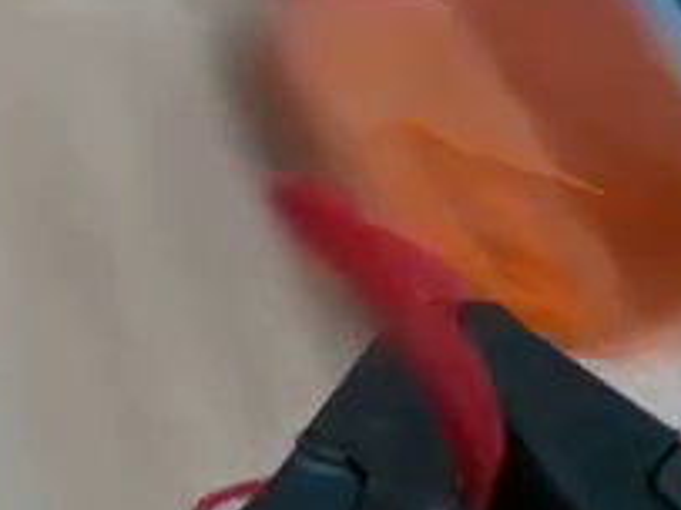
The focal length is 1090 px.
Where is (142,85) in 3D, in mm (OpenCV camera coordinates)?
(-57, -49, 311)

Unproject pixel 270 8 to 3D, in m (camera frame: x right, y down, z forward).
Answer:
(-0.019, -0.068, 0.296)

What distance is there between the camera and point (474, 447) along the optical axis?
8.5cm

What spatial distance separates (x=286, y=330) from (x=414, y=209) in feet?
0.177

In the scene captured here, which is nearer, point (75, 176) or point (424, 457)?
point (424, 457)

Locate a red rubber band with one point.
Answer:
(370, 273)

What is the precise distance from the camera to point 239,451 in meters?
0.281

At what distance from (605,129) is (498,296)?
66mm

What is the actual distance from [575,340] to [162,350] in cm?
11.2

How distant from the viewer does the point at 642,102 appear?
0.321 m

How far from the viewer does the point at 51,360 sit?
0.890 feet

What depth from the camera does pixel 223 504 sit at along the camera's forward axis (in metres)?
0.271

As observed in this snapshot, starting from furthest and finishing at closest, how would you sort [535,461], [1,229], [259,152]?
[259,152] > [1,229] > [535,461]

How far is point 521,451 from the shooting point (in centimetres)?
7.6

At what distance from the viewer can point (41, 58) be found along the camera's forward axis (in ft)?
0.989

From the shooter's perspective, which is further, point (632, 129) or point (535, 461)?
point (632, 129)

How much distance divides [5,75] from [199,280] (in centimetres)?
7.7

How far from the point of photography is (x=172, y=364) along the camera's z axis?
28.4 centimetres
